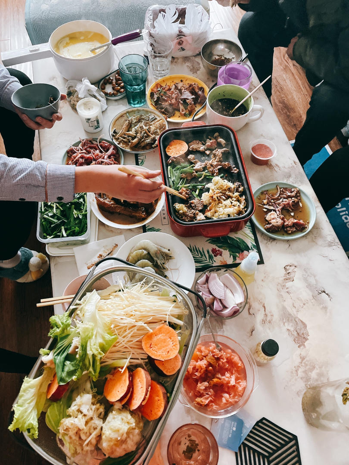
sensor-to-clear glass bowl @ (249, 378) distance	90.6 cm.
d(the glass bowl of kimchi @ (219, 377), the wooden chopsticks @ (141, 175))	50.7 cm.
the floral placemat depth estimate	112.1 cm.
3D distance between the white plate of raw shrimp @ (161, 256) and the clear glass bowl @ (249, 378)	35.1 cm.
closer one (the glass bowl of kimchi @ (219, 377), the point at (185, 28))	The glass bowl of kimchi @ (219, 377).
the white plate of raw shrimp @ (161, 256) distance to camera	103.6 cm.
